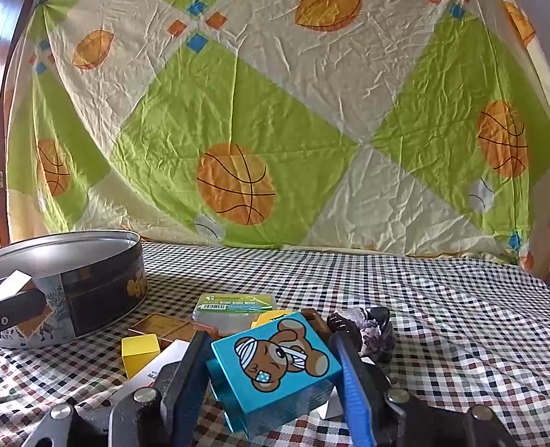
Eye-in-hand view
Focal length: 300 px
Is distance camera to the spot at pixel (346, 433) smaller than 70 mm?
no
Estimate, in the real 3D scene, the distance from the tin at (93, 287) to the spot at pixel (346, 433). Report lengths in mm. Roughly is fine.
249 mm
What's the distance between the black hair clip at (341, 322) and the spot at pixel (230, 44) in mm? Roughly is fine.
545 mm
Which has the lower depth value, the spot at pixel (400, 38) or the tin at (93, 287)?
the tin at (93, 287)
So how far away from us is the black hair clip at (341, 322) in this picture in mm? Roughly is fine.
234 mm
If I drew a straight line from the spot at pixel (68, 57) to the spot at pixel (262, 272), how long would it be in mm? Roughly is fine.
765 mm
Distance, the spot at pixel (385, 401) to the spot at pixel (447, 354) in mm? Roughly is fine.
202 mm
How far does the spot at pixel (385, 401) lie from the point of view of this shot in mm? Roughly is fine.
67 mm
